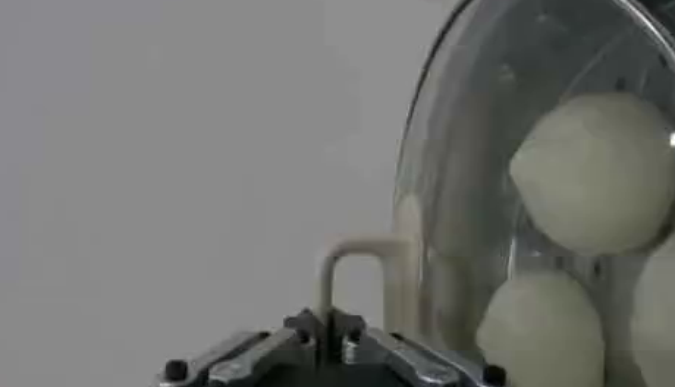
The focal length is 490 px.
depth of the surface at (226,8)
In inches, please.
19.7 inches.
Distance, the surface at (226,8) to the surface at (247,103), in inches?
4.1 inches.
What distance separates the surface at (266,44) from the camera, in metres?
0.500 metres.
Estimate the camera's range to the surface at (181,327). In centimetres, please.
45.3 centimetres.
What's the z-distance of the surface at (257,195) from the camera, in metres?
0.479 metres.
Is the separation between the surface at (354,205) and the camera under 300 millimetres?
No.
